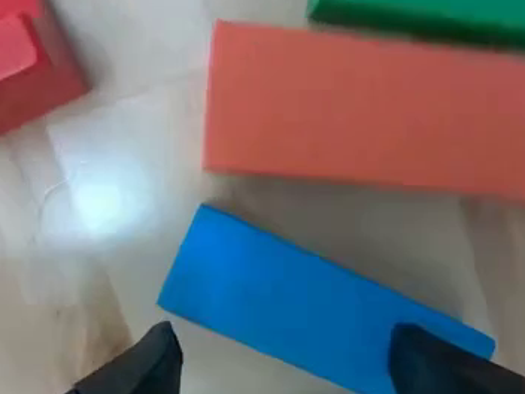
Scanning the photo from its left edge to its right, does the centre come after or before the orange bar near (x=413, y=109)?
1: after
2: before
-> 2: before
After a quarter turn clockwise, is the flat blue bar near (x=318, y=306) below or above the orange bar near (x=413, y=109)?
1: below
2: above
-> 2: above
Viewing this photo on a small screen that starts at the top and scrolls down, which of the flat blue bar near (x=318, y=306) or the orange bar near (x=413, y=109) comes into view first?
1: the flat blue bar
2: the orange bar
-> 2: the orange bar
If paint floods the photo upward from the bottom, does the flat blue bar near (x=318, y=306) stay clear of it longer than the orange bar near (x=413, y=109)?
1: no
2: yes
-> 1: no
